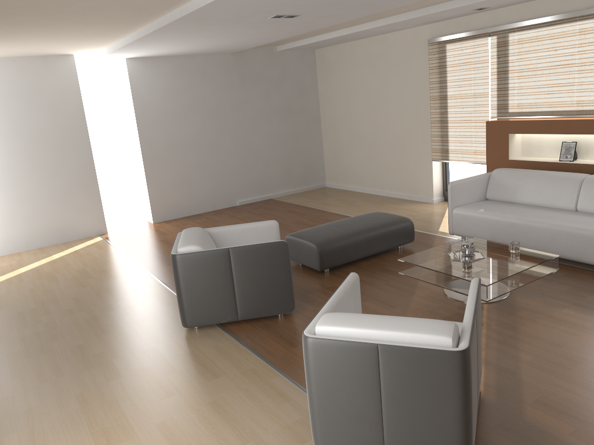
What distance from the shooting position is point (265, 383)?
325 cm

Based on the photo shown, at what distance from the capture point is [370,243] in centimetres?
528

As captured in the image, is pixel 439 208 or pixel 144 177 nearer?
pixel 439 208

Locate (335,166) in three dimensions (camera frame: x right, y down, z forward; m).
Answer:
(0.71, -1.04, 9.48)

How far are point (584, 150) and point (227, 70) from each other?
5.38m

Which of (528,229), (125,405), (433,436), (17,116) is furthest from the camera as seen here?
(17,116)

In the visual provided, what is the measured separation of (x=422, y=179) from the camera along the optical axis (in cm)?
772

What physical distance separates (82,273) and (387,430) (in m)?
4.58

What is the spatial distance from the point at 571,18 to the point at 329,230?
134 inches

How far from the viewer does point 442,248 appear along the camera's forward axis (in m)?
4.56

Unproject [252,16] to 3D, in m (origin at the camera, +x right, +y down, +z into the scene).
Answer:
(-0.43, -1.97, 4.91)

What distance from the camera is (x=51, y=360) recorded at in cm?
385

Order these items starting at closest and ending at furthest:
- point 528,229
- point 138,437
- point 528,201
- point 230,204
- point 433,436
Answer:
point 433,436 → point 138,437 → point 528,229 → point 528,201 → point 230,204

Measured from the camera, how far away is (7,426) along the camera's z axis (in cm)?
305

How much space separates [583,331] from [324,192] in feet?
20.0

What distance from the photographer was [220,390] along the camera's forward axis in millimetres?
3214

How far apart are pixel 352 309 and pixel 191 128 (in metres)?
5.94

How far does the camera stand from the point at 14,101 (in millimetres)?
6849

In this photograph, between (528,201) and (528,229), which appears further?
(528,201)

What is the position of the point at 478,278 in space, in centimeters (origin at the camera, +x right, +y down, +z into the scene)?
(101, 31, 285)

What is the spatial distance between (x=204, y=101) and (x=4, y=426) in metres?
6.12

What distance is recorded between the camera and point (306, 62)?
363 inches

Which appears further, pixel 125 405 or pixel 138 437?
pixel 125 405
